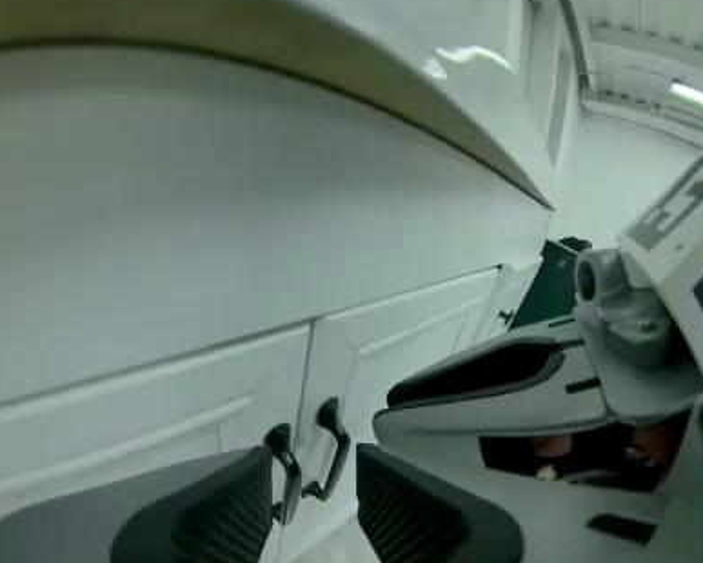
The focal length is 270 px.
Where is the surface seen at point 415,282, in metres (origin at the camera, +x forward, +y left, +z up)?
(0.180, -0.042, 0.000)

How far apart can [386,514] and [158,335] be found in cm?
9.7

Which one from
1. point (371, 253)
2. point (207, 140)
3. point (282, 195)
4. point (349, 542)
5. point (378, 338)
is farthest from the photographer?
point (349, 542)

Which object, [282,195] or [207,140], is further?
[282,195]

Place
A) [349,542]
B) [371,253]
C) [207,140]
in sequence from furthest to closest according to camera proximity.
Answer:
1. [349,542]
2. [371,253]
3. [207,140]

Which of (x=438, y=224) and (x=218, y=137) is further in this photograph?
(x=438, y=224)

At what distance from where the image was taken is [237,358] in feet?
0.319

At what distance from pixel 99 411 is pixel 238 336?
0.056 metres

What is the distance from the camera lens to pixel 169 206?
0.064 metres

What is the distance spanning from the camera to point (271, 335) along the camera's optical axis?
0.358ft

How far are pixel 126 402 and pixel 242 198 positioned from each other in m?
0.078

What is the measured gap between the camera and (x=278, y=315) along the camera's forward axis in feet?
0.349

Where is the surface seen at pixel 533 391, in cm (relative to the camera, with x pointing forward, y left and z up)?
(9.9, -7.7, -4.3)

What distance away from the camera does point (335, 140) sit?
0.315ft

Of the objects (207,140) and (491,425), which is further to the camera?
(491,425)

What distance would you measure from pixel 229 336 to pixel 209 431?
0.048 m

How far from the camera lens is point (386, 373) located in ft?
0.647

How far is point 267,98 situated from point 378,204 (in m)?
0.067

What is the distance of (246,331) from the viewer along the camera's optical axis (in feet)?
0.318

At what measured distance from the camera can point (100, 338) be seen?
58 millimetres

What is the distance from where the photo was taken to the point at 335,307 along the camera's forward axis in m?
0.130

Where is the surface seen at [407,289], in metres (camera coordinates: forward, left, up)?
(0.177, -0.036, -0.005)

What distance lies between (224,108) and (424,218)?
0.397 feet
